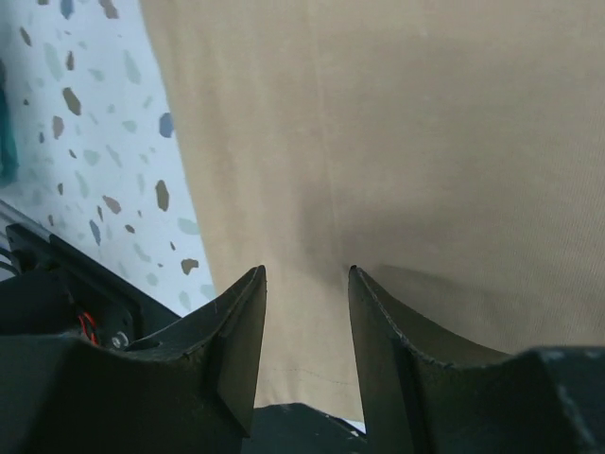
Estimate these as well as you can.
Estimate the camera's range to the point at (126, 289). In cm, please. Answer: about 29.7 centimetres
Which is nearer to the camera, would you say: the point at (547, 250) or the point at (60, 197)? Answer: the point at (547, 250)
Check if the point at (252, 219) is closer to camera than the point at (518, 115). Reply YES or NO. Answer: NO
Depth order question: does the point at (241, 146) come after the point at (559, 115) going away from the camera? Reply YES or NO. Answer: YES
